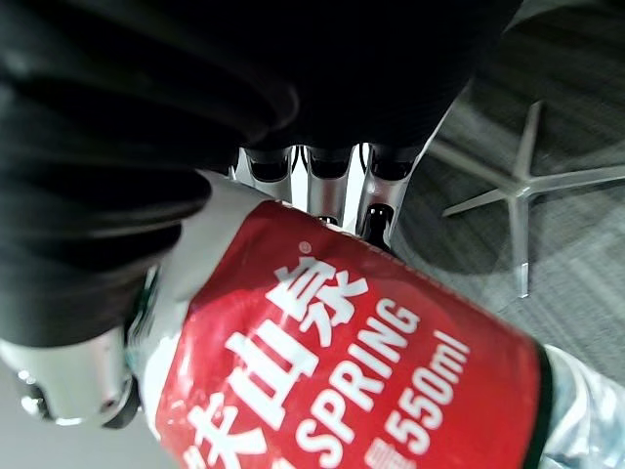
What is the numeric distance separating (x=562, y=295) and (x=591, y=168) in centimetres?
24.8

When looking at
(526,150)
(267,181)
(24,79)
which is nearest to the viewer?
(24,79)

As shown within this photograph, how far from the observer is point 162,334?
68 millimetres

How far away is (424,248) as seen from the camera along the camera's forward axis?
90.2 centimetres

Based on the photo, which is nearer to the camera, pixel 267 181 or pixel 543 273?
pixel 267 181

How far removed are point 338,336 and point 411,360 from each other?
0.02m

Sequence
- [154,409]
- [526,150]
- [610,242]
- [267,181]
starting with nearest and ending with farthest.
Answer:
1. [154,409]
2. [267,181]
3. [610,242]
4. [526,150]

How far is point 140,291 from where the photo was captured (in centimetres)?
6.7

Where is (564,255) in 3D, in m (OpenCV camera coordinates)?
(0.506, 0.019, 0.570)

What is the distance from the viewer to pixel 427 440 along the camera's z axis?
5.5 cm

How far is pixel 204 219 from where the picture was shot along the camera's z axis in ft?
0.25

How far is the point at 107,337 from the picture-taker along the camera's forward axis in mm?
66

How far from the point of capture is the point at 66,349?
0.201 feet

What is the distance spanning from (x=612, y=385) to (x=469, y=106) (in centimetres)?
98.2

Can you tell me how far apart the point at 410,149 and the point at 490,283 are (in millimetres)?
742

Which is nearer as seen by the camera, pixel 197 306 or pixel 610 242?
pixel 197 306

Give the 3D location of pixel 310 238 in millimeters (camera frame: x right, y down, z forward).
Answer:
(1, -2, 77)

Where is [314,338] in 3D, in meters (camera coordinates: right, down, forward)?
(0.002, 0.020, 0.065)

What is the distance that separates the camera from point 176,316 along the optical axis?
0.07m

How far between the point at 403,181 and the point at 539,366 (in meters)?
0.07

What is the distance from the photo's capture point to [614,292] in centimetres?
48.8

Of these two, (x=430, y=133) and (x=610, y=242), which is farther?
(x=610, y=242)

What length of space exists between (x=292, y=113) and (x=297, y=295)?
0.130ft
